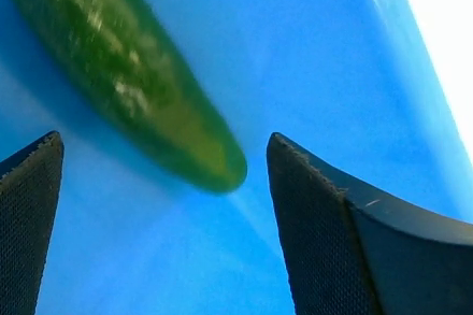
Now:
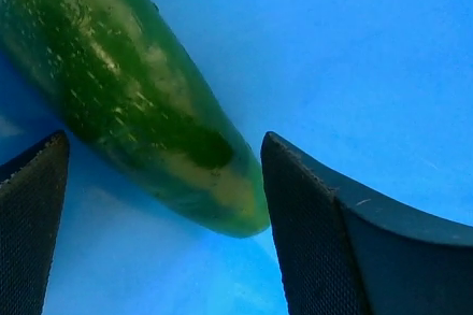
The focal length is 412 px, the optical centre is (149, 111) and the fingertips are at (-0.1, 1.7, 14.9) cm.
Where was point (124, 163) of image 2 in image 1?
[123, 123]
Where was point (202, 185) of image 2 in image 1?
[183, 146]
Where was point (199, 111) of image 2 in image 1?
[180, 83]
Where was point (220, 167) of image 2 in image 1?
[198, 131]
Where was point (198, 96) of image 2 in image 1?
[179, 72]
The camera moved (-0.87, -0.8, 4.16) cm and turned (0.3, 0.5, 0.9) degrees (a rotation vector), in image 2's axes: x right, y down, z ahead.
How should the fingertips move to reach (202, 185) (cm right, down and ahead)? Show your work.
Match in image 1: (183, 146)
Lens distortion: small
With the camera's turn undone = (183, 146) rotated by (-0.3, -0.5, -0.9) degrees = (180, 148)
Parallax in y = 148 - 185 = -37 px
Pixels from centre = 148 - 111 = 37 px
Depth = (focal length * move down - pixels from centre * move ahead) / parallax = (412 * (-0.8) - 37 * 4.16) / (-37) = (-329.6 - 153.92) / (-37) = -483.52 / (-37) = 13.1 cm
Right of the camera = (x - centre x) * depth / focal length = (202 - 149) * 13.1 / 412 = 1.7 cm
Down from the camera = (y - centre y) * depth / focal length = (185 - 111) * 13.1 / 412 = 2.4 cm
Offset = (right, down, depth) - fingertips = (1.7, 2.4, 13.1) - (-0.1, 1.7, 14.9) = (1.8, 0.7, -1.8) cm
If I closed now, would that point be between the fingertips? yes
